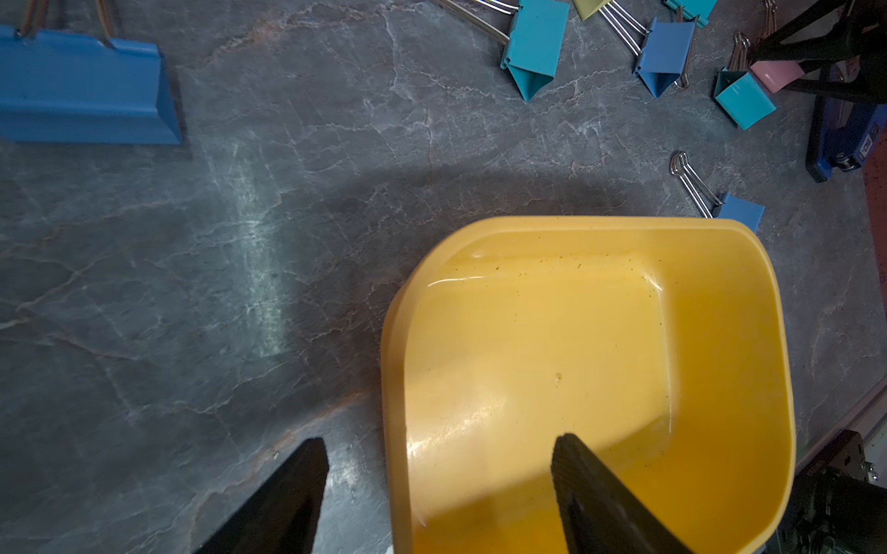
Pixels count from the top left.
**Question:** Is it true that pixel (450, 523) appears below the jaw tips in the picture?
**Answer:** yes

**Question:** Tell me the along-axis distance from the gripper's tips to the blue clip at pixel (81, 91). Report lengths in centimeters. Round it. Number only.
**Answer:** 6

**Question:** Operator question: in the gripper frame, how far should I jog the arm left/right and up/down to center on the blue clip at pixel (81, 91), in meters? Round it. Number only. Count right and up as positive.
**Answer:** [-0.12, 0.09]

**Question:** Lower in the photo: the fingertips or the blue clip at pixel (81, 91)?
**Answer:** the fingertips

